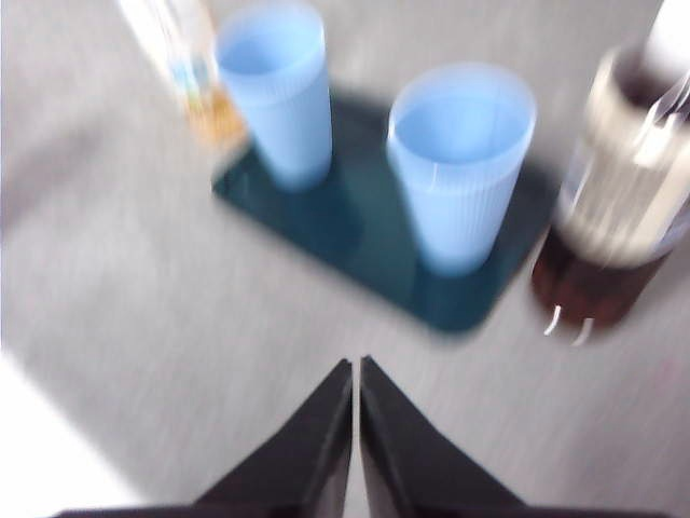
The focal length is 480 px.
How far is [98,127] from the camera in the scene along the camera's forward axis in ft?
1.687

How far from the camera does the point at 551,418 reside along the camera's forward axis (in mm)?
300

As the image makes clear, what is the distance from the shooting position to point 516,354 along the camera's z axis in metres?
0.324

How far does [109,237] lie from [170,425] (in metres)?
0.188

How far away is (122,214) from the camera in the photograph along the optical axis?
17.52 inches

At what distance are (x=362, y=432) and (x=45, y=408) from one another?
33.9cm

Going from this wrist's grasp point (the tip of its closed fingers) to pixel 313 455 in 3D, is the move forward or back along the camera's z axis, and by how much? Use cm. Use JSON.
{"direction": "back", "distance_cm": 4.5}

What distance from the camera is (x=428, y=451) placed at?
0.079m

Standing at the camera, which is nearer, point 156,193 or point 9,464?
point 9,464

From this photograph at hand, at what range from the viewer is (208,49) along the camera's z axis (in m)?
0.402

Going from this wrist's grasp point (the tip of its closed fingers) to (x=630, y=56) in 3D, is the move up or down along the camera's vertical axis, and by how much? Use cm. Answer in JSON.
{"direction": "up", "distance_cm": 11.1}

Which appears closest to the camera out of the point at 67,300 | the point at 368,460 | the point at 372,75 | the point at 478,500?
the point at 478,500

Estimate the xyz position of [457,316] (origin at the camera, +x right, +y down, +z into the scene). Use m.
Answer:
(0.072, 0.041, 0.338)

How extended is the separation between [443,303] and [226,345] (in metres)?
0.162

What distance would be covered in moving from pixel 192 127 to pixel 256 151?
0.283 feet

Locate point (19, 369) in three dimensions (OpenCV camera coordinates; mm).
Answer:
(-257, 86, 375)

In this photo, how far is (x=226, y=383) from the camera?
344mm

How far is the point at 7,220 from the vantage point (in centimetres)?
46.4

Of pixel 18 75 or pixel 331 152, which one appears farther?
pixel 18 75

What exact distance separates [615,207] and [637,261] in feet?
0.151

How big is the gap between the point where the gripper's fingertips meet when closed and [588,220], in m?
0.170

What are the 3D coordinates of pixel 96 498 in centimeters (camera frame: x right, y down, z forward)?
(-16.7, 15.6, 31.6)

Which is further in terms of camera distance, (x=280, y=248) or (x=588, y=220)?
(x=280, y=248)

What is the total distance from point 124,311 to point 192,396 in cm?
10.0

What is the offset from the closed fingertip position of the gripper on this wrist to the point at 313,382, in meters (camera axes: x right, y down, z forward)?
(-0.029, 0.057, 0.212)

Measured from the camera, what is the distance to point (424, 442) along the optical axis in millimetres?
81

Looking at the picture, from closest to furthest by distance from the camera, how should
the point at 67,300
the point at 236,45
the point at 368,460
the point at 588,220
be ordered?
the point at 368,460 → the point at 588,220 → the point at 236,45 → the point at 67,300
